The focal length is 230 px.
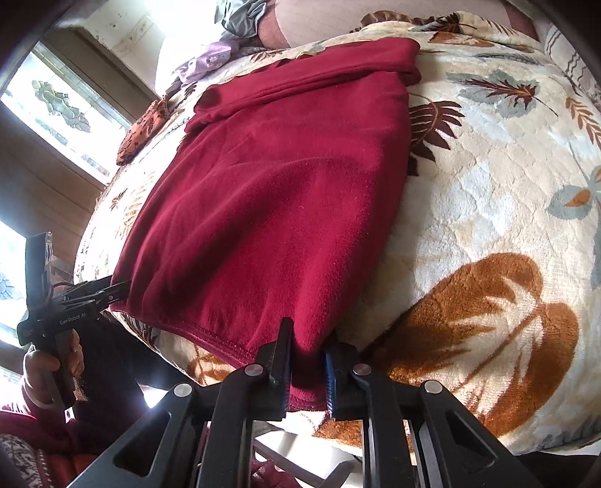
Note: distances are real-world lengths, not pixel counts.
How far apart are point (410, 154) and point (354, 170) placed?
0.056 meters

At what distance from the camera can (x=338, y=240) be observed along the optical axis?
4.40 inches

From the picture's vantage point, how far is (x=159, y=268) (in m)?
0.186

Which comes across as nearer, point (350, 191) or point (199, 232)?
point (350, 191)

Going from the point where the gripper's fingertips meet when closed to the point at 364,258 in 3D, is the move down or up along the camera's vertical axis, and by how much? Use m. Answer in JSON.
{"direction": "up", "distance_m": 0.040}

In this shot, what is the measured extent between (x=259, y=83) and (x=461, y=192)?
0.327m

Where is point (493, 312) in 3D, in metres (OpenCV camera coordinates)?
(0.098, 0.023, 0.088)

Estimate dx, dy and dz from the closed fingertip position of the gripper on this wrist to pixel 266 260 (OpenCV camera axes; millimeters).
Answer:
(-24, -41, 13)

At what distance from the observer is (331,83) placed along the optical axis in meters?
0.219

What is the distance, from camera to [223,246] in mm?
158

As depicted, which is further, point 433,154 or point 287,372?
point 433,154

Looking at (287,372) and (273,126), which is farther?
(273,126)

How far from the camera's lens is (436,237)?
11.5 cm

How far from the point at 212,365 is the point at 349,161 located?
0.172 m

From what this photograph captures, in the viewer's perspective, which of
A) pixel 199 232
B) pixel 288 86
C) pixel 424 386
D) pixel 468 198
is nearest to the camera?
pixel 424 386

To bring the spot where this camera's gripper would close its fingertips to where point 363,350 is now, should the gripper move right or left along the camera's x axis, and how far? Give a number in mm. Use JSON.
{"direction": "right", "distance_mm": 30}

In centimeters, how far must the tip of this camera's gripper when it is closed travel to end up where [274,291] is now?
2.9

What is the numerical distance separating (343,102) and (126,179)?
0.573 meters

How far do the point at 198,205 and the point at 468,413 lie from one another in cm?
23.5

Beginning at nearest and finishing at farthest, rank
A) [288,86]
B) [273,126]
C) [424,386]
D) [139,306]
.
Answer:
[424,386]
[139,306]
[273,126]
[288,86]

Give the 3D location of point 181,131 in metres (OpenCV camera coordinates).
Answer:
(-0.263, -0.295, 0.390)

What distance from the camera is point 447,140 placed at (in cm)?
13.5

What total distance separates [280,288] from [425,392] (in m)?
0.092

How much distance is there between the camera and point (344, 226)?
0.114m

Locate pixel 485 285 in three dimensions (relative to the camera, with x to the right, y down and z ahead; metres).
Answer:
(0.096, 0.010, 0.094)

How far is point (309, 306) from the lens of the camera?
10.4 centimetres

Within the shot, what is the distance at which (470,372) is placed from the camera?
85mm
